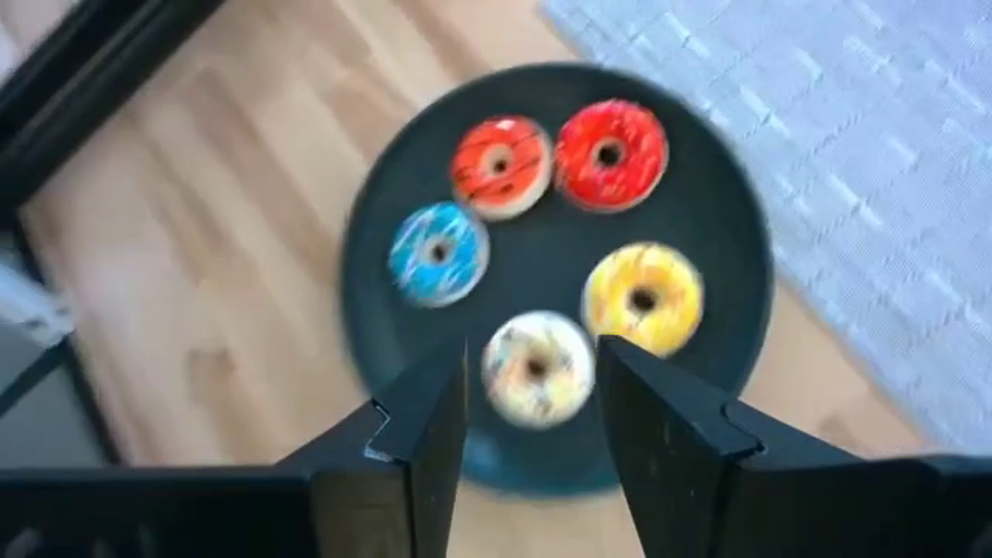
Q1. my fingertips and the red donut near (x=611, y=154), less than 9 centimeters apart?
A1. no

Q2. my fingertips and the yellow donut near (x=642, y=298), less than 20 centimeters apart?
A2. yes

Q3. my fingertips and the small white donut near (x=540, y=371), less than 18 centimeters apart?
A3. yes

Q4. my fingertips and the blue donut near (x=437, y=258), less than 6 centimeters apart?
A4. no

Q5. my fingertips and the black plate near (x=730, y=219), less than 6 centimeters apart?
A5. no

Q6. my fingertips and the orange donut near (x=501, y=163), less than 9 centimeters apart?
A6. no

